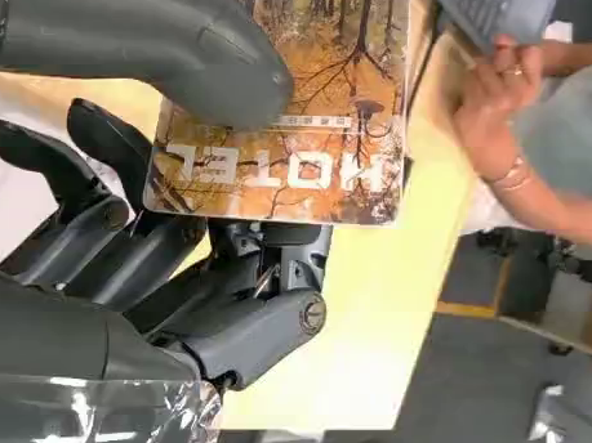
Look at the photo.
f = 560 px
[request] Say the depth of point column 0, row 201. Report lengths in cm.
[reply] I'd estimate 28.8 cm.
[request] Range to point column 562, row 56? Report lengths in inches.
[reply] About 38.7 in.
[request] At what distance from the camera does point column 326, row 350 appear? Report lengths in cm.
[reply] I'd estimate 56.9 cm.
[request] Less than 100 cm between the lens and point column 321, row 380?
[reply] Yes.
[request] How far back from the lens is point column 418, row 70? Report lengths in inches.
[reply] It's roughly 22.0 in from the lens.
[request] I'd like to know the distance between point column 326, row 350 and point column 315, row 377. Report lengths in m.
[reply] Looks like 0.029 m.
